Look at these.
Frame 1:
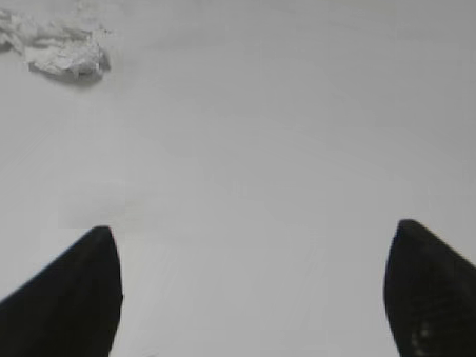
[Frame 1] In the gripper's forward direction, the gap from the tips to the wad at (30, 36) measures 29.1 cm.
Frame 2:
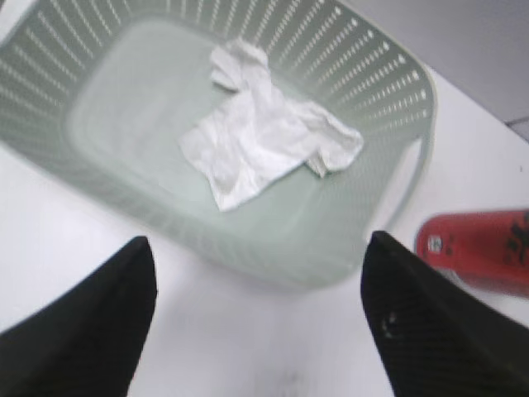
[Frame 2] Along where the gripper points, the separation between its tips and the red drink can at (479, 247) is 9.8 cm.
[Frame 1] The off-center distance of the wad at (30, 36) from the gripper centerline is 16.2 cm left.
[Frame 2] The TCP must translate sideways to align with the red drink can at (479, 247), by 12.8 cm right.
